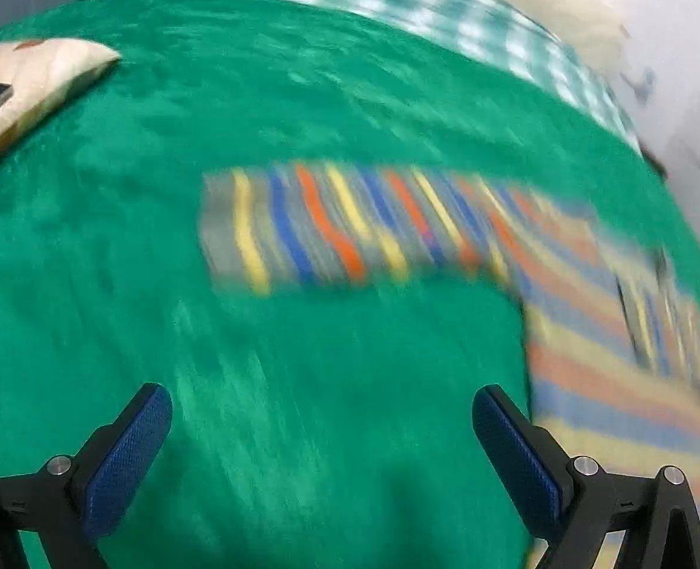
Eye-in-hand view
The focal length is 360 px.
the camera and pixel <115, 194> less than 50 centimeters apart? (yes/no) Yes
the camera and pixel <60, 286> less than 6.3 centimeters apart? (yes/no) No
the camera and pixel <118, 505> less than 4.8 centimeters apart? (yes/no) No
